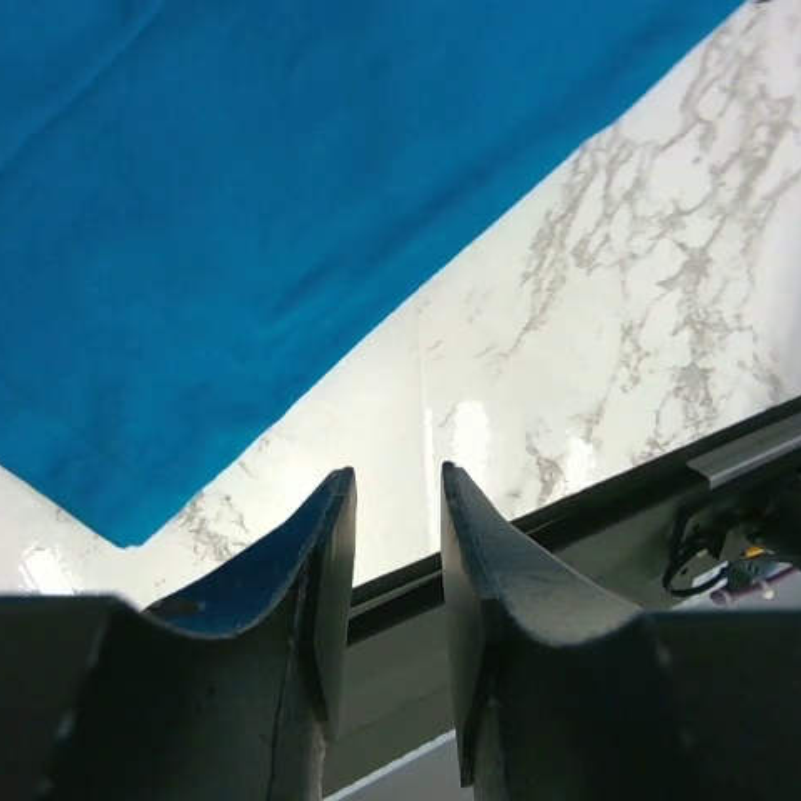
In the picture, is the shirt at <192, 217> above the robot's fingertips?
Yes.
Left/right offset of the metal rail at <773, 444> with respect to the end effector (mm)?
Right 249 mm.
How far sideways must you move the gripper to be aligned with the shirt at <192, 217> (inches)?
Left 2.4 in.
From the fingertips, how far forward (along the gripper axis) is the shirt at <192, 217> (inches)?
3.3 in.
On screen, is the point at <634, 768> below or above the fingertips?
Below.
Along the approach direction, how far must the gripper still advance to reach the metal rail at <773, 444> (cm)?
17.3 cm.
